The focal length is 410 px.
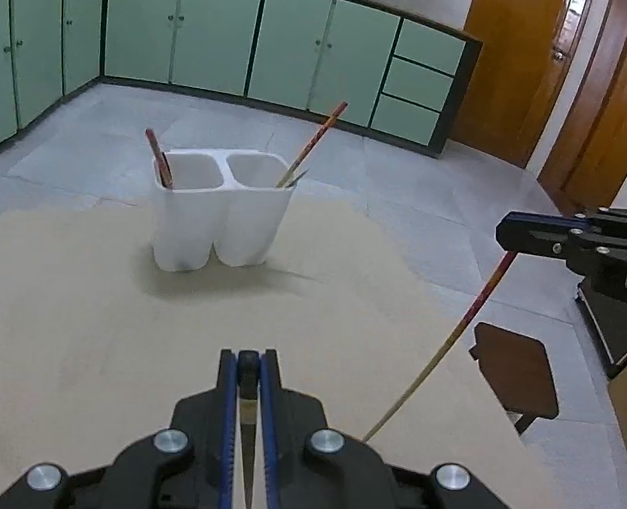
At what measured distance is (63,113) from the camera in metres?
1.74

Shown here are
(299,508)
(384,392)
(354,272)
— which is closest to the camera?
(299,508)

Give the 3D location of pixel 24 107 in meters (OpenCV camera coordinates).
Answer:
(-1.294, -0.701, 1.442)

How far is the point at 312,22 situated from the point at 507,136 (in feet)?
5.64

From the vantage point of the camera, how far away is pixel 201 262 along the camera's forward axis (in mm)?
465

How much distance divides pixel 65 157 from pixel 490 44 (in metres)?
2.66

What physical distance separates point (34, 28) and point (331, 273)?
180.0 cm

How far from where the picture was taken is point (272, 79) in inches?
84.52

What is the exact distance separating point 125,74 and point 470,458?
2551 mm

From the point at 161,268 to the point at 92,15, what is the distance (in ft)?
7.04

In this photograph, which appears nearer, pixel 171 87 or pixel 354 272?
pixel 354 272

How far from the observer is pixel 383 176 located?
78.45 inches

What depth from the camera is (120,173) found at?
4.746 feet

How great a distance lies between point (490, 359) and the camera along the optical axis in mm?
896

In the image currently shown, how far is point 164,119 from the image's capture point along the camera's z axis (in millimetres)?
1906

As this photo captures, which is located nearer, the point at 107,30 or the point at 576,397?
the point at 576,397

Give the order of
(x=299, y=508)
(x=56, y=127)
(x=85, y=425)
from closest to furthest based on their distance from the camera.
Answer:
(x=299, y=508) < (x=85, y=425) < (x=56, y=127)

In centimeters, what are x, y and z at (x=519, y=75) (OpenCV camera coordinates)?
(152.0, -126.2, 245.6)

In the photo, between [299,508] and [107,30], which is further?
[107,30]

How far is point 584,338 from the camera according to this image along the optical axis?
1.47 m

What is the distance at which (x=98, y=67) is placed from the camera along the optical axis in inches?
80.83

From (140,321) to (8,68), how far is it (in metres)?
1.61

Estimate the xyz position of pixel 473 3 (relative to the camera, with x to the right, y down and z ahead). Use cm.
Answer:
(113.2, -164.2, 219.1)
